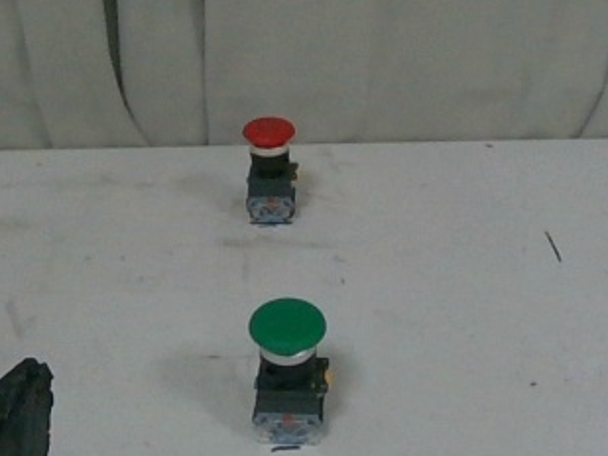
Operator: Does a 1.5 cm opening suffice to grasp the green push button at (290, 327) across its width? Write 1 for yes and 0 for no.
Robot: 0
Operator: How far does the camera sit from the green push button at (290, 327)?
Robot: Approx. 38.3 cm.
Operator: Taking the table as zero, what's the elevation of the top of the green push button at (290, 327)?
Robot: Approx. 8.0 cm.
